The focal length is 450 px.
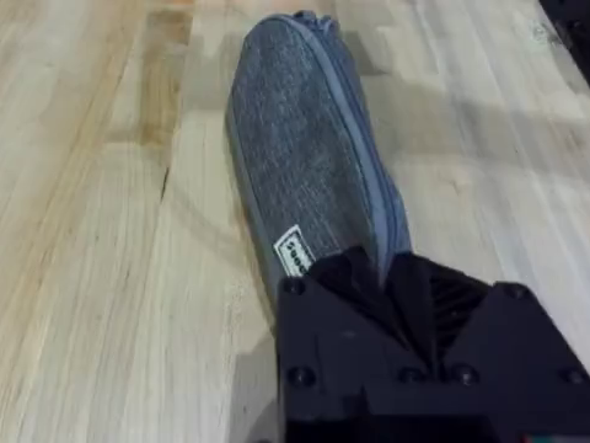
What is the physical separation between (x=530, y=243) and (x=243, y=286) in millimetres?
205

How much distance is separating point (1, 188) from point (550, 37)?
53.2 centimetres

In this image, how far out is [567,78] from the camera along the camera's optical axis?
17.78 inches

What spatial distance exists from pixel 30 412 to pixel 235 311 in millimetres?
112

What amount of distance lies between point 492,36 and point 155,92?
0.35 metres

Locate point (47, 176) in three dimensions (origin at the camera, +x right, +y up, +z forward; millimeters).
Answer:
(-161, 29, 282)

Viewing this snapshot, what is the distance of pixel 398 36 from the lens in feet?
1.45

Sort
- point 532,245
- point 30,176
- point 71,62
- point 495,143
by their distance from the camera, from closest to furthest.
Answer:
point 30,176, point 532,245, point 71,62, point 495,143

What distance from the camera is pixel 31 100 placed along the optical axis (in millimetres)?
315

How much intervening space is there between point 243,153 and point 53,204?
0.406 feet

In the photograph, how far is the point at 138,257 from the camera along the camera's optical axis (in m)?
0.26

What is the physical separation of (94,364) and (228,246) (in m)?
0.10

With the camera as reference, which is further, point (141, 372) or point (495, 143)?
point (495, 143)

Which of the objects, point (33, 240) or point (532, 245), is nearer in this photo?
point (33, 240)

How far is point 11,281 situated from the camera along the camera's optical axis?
24.0 centimetres

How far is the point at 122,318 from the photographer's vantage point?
240 mm

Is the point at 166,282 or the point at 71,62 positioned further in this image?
the point at 71,62

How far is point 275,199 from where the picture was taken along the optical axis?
0.775 ft

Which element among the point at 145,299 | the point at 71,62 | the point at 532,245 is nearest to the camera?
the point at 145,299

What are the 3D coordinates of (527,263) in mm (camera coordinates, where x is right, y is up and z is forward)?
(157, -29, 313)

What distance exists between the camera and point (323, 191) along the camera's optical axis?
218mm

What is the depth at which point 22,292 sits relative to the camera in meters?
0.24

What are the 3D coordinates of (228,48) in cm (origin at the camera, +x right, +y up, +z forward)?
(-5.9, 15.0, 38.8)
